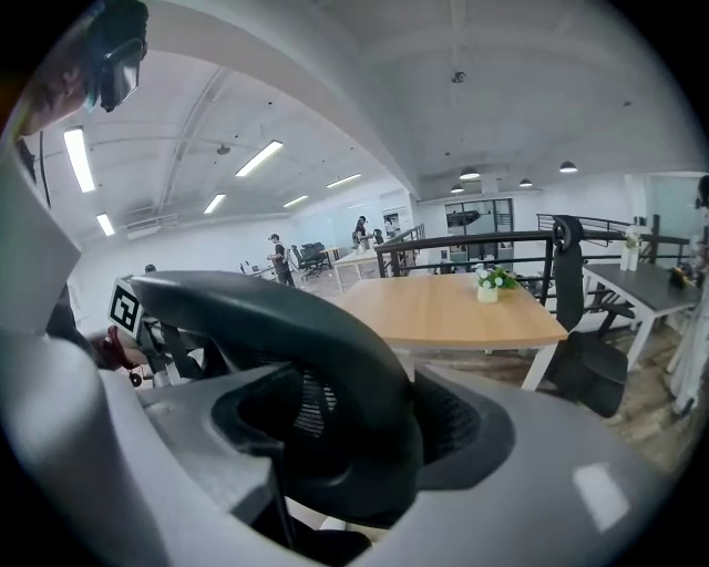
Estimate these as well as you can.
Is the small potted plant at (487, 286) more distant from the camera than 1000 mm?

no

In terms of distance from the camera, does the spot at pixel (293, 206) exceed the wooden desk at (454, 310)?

yes

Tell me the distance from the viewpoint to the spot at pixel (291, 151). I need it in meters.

3.524 m

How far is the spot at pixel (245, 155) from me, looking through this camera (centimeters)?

295.5 cm

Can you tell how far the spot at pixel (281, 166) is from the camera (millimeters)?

4101 mm

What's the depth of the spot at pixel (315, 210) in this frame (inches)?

243.0 in

